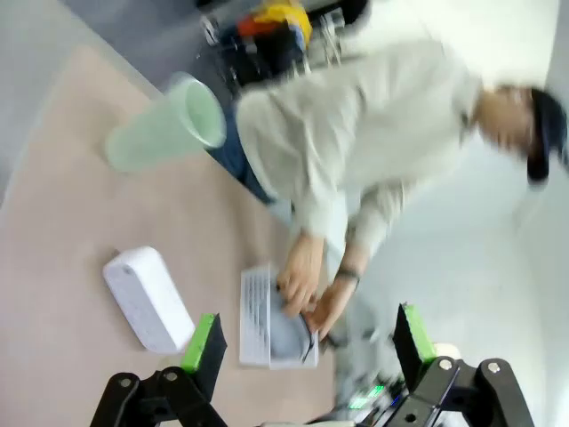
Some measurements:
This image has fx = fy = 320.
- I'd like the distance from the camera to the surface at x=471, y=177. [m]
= 2.55
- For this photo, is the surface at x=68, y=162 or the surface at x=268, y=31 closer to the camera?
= surface at x=68, y=162
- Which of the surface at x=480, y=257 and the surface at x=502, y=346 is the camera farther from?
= surface at x=480, y=257
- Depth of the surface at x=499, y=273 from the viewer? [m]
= 2.92
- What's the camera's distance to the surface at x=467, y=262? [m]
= 3.14
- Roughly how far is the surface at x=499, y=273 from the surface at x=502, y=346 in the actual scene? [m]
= 0.80
